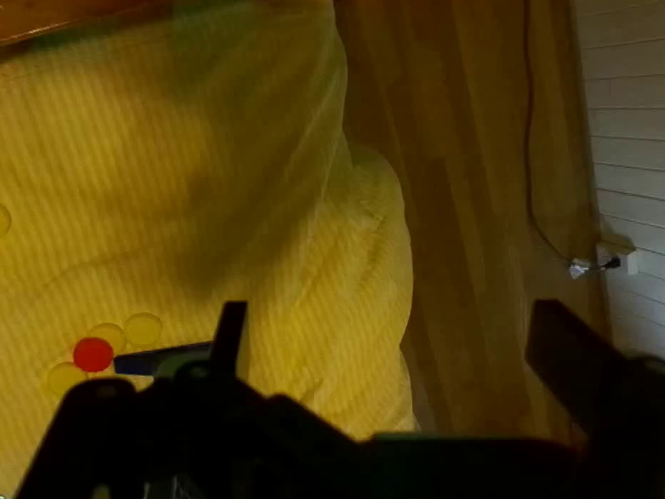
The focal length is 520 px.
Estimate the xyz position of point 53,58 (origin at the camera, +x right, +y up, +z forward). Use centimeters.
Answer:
(-20.1, 13.7, 36.4)

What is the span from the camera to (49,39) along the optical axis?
1.181ft

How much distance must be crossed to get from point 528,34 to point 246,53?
119.0 cm

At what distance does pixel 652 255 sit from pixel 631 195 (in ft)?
0.591

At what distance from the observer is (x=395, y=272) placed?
21.67 inches

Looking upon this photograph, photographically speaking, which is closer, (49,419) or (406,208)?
(49,419)

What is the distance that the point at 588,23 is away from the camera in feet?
4.573

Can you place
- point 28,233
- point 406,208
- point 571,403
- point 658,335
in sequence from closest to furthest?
point 571,403, point 28,233, point 406,208, point 658,335

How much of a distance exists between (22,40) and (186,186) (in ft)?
0.496

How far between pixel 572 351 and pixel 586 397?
0.039 feet

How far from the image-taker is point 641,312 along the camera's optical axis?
5.438 feet

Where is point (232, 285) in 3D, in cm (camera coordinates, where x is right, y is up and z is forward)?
(-8.5, -3.1, 44.2)

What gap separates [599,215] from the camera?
1631 mm

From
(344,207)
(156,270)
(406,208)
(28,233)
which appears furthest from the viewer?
(406,208)

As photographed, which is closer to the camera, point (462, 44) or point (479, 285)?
point (462, 44)

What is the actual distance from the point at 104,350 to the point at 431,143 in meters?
1.086

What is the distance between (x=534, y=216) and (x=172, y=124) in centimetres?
134.4

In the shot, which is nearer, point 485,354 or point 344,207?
point 344,207

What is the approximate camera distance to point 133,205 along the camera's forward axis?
15.99 inches

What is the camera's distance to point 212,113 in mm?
408

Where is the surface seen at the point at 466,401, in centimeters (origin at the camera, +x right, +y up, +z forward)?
(41.0, -47.1, 165.0)

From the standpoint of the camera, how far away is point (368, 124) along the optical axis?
128.0 centimetres

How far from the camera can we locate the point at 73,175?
387 mm
